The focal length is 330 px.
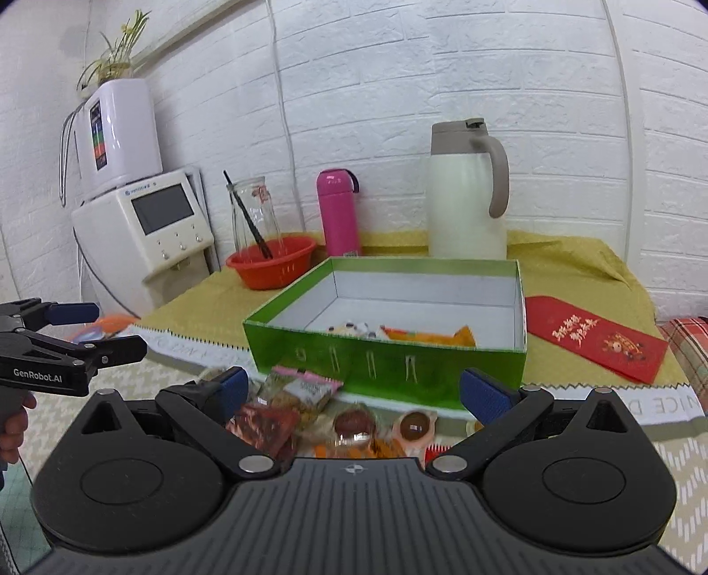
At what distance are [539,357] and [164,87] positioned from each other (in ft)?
3.509

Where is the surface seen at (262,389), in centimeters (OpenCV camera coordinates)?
(-9.0, 9.9, 29.8)

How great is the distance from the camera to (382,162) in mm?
594

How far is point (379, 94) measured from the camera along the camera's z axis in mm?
536

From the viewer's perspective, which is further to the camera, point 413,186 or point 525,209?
point 413,186

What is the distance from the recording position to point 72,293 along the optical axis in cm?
81.1

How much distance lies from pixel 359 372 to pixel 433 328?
5.84 inches

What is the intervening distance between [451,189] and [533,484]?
0.459 metres

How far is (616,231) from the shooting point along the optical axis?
460 mm

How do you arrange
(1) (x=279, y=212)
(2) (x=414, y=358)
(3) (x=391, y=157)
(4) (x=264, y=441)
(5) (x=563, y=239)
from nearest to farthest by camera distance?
(4) (x=264, y=441), (2) (x=414, y=358), (5) (x=563, y=239), (3) (x=391, y=157), (1) (x=279, y=212)

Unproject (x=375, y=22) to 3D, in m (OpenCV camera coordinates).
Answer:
(0.035, -0.496, 0.471)

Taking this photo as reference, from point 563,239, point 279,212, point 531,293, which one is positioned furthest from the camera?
point 279,212

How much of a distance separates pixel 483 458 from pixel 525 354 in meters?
0.195

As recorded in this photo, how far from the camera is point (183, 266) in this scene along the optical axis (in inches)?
29.35

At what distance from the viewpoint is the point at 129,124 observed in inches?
23.51

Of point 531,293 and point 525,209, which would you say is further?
point 525,209

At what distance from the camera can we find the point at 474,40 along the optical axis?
0.426 metres

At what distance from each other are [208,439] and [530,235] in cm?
59.1

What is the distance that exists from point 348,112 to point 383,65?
0.117 metres

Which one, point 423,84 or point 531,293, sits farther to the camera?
point 423,84

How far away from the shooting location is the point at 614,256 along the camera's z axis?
0.466m

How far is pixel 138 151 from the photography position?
639mm

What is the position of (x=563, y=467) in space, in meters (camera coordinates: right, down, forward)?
(0.040, 0.035, 0.047)
